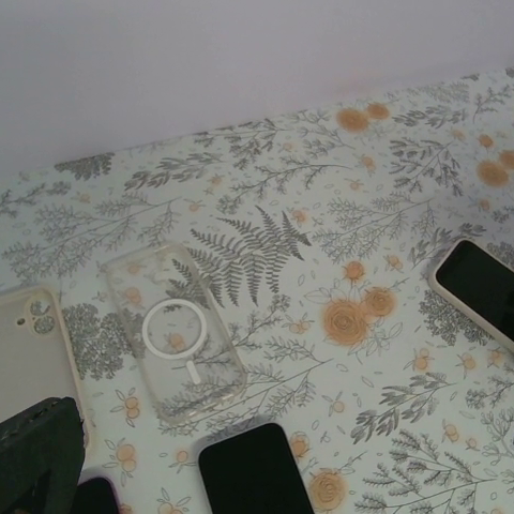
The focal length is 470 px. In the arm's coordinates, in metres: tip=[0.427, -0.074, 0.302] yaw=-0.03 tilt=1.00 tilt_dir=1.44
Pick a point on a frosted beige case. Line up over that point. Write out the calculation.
Frosted beige case: pixel (13, 334)
Spot straight below the gripper: (239, 507)
Gap right in the image: about -0.193 m
Gap up in the image: about 0.123 m
Image right, in the arm's axes = (cos(yaw), sin(yaw)) = (cos(-0.03), sin(-0.03)) = (1.000, -0.030)
Image up, in the arm's axes = (-sin(yaw), cos(yaw)) = (0.030, 1.000)
Move = gap right * image right + gap up * image up = -0.193 * (1.000, -0.030) + 0.123 * (0.030, 1.000) = (-0.189, 0.129) m
New position = tip + move = (0.427, -0.074) + (-0.189, 0.129) = (0.238, 0.055) m
Distance to move = sqrt((-0.189)^2 + 0.129^2) = 0.229 m
Lined up already (within 0.02 m)? 0.229 >= 0.02, so no
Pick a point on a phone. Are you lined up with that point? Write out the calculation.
Phone: pixel (492, 295)
Spot straight below the gripper: (239, 507)
Gap right in the image: about 0.239 m
Gap up in the image: about 0.188 m
Image right, in the arm's axes = (cos(yaw), sin(yaw)) = (cos(-0.03), sin(-0.03)) = (1.000, -0.030)
Image up, in the arm's axes = (-sin(yaw), cos(yaw)) = (0.030, 1.000)
Move = gap right * image right + gap up * image up = 0.239 * (1.000, -0.030) + 0.188 * (0.030, 1.000) = (0.245, 0.181) m
New position = tip + move = (0.427, -0.074) + (0.245, 0.181) = (0.672, 0.107) m
Distance to move = sqrt(0.245^2 + 0.181^2) = 0.305 m
Lined up (within 0.02 m)? 0.305 >= 0.02, so no
